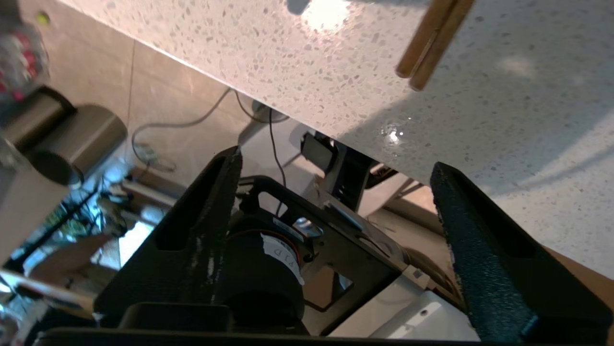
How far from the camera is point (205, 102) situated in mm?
1211

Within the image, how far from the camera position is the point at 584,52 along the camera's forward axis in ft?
0.55

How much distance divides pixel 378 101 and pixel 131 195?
1682mm

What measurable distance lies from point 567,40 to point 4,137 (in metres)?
1.44

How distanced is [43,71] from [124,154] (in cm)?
42.2

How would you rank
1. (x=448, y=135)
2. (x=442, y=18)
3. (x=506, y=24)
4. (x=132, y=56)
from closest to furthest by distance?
(x=442, y=18)
(x=506, y=24)
(x=448, y=135)
(x=132, y=56)

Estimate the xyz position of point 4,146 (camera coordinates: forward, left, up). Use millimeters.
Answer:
(1031, 1015, 105)

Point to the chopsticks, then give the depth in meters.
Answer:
(429, 45), 0.121 meters

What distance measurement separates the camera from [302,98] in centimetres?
21.1

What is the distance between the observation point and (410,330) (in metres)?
0.42

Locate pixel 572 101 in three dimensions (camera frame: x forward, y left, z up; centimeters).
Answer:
(18.8, -15.8, 4.6)

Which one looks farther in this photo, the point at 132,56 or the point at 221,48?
the point at 132,56

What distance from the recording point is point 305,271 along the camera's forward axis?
1.137 ft

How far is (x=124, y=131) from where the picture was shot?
1.33 m

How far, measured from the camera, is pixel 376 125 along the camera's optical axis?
0.716 ft

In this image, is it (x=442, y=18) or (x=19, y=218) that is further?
(x=19, y=218)

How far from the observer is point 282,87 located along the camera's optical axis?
20.7cm

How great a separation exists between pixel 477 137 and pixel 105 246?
198.0 centimetres
